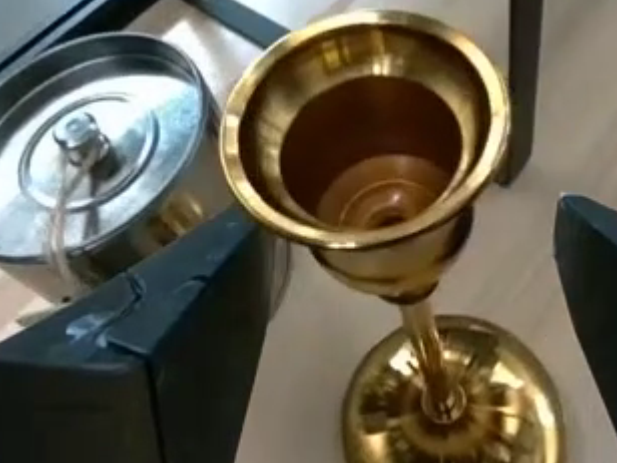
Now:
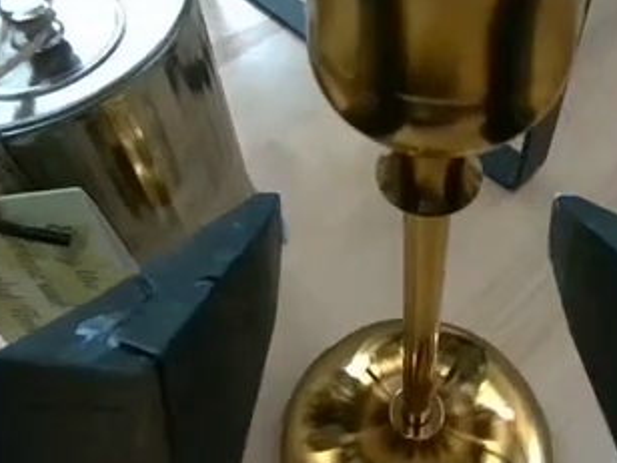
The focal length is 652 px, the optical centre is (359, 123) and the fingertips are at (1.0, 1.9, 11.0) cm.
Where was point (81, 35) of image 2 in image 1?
[123, 140]
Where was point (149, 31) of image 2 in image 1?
[179, 128]
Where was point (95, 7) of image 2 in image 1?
[128, 113]
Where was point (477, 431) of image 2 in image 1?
[495, 402]
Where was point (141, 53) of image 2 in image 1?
[176, 155]
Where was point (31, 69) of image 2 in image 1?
[89, 179]
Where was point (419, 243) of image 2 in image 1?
[413, 319]
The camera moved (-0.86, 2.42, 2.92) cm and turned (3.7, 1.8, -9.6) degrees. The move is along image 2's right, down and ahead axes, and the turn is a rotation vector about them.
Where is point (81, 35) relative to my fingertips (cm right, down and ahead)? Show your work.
In image 1: (123, 140)
Lens distortion: small
Without the rotation = (123, 140) rotated by (-3.7, -1.8, 9.6) degrees = (96, 141)
Parallax in y = 141 - 35 = 106 px
Pixels from centre = 141 - 123 = 18 px
Depth = (focal length * move down - pixels from centre * move ahead) / parallax = (652 * 2.42 - 18 * 2.92) / 106 = (1577.84 - 52.56) / 106 = 1525.28 / 106 = 14.4 cm
Right of the camera = (x - centre x) * depth / focal length = (81 - 359) * 14.4 / 652 = -6.1 cm
Down from the camera = (y - centre y) * depth / focal length = (35 - 123) * 14.4 / 652 = -1.9 cm
From the fingertips = (right, down, depth) - fingertips = (-6.1, -1.9, 14.4) - (1.0, 1.9, 11.0) = (-7.1, -3.8, 3.4) cm
Between the fingers? no
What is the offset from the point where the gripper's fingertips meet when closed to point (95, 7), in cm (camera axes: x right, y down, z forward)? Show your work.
In image 1: (128, 113)
Lens distortion: small
Without the rotation = (128, 113) rotated by (-3.7, -1.8, 9.6) degrees = (106, 115)
Parallax in y = 115 - 7 = 108 px
Pixels from centre = 115 - 123 = -8 px
Depth = (focal length * move down - pixels from centre * move ahead) / parallax = (652 * 2.42 - (-8) * 2.92) / 108 = (1577.84 - (-23.36)) / 108 = 1601.2 / 108 = 14.8 cm
Right of the camera = (x - centre x) * depth / focal length = (95 - 359) * 14.8 / 652 = -6.0 cm
Down from the camera = (y - centre y) * depth / focal length = (7 - 123) * 14.8 / 652 = -2.6 cm
From the fingertips = (right, down, depth) - fingertips = (-6.0, -2.6, 14.8) - (1.0, 1.9, 11.0) = (-7.0, -4.5, 3.8) cm
Between the fingers? no
